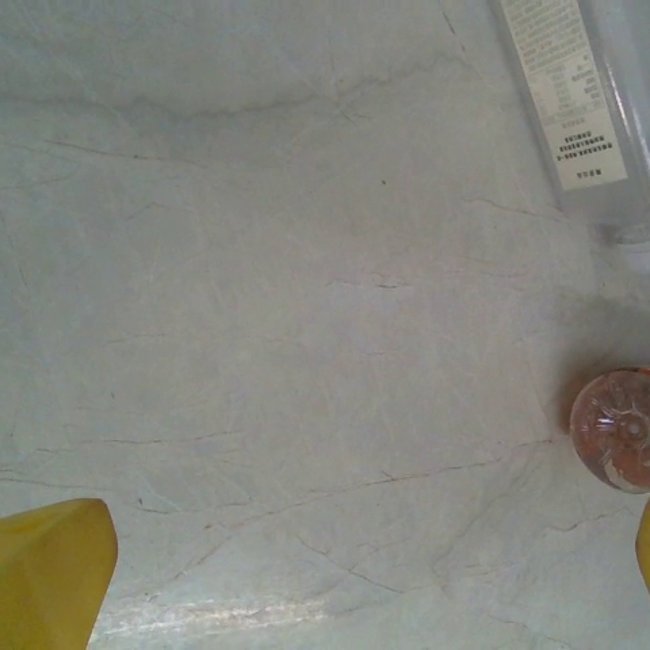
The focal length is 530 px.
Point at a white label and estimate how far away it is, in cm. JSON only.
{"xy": [549, 34], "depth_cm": 21.3}
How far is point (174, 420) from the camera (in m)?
0.174
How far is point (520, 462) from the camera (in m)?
0.260
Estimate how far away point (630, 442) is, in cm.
24.0
